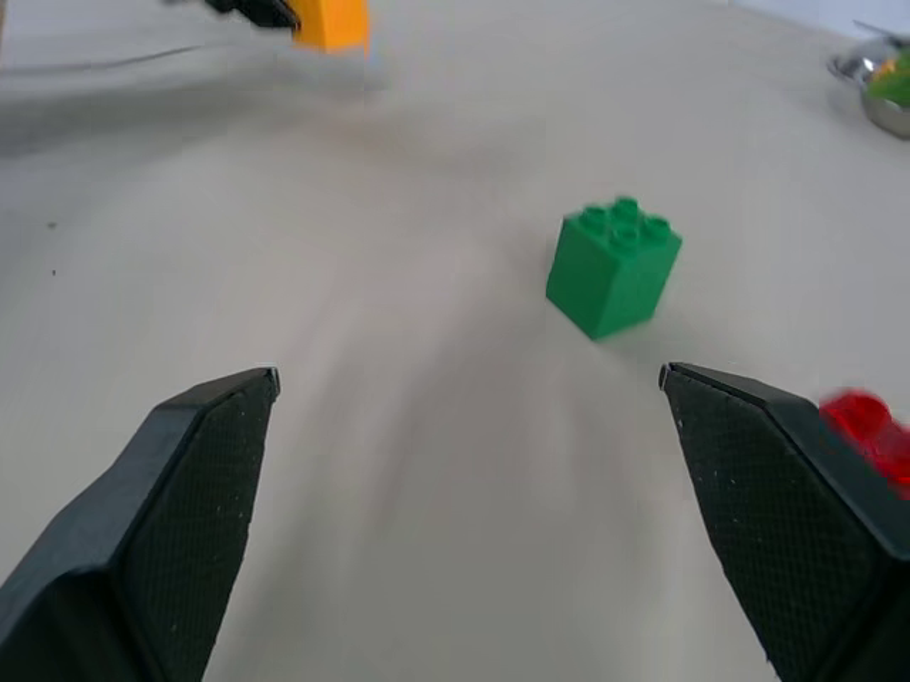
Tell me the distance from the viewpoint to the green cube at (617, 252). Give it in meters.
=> 0.194
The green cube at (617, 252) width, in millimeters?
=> 43
